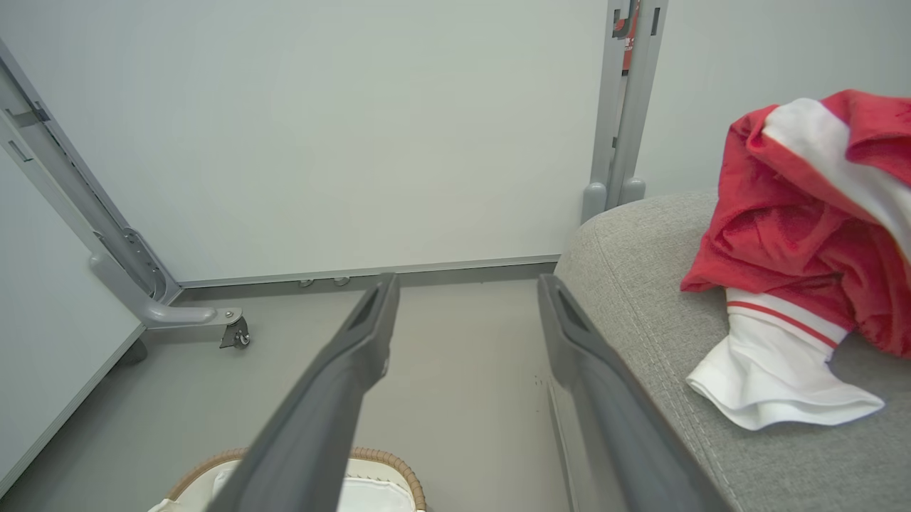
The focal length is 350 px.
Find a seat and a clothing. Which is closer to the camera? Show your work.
Seat: pixel (640, 284), depth ≈ 28.4 cm
Clothing: pixel (797, 235), depth ≈ 18.1 cm
Compare the depths: 18.1 < 28.4
Closer: clothing
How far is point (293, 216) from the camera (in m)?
0.693
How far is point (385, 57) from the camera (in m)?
0.520
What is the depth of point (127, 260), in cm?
71.2
